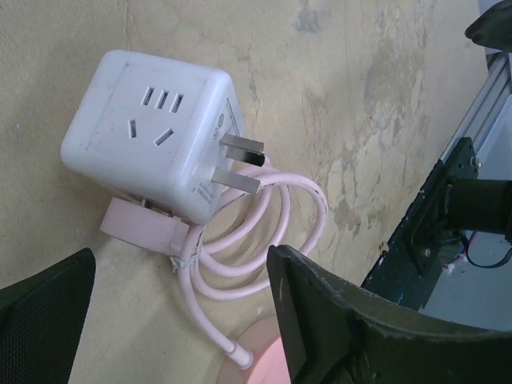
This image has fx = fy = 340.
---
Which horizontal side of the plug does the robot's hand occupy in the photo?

Right.

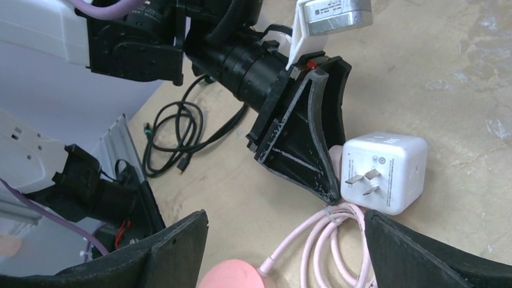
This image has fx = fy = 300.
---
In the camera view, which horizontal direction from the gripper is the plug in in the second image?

Right.

